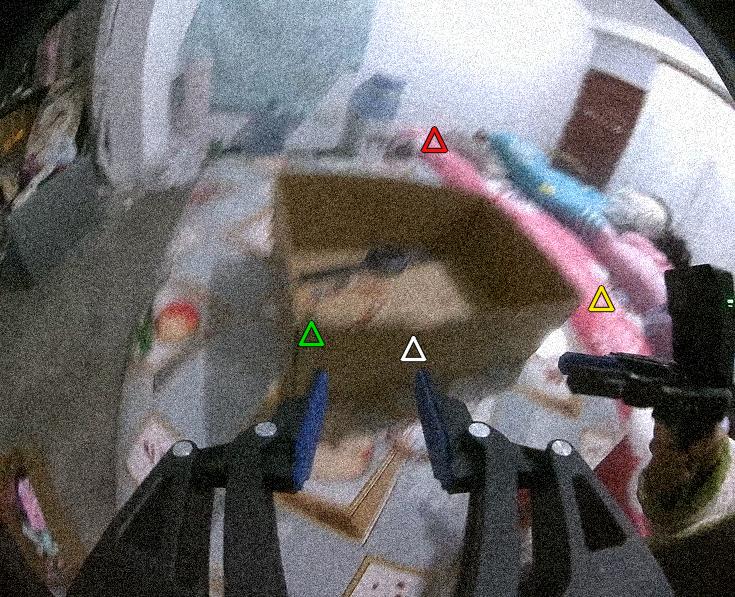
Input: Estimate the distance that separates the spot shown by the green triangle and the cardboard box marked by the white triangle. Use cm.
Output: 7.6
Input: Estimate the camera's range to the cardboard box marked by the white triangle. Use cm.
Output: 18.9
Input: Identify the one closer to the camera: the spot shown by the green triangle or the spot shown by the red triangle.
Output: spot shown by the green triangle
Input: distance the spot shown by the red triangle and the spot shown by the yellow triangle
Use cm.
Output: 73.7
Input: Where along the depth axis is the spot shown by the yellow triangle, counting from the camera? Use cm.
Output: 42.9
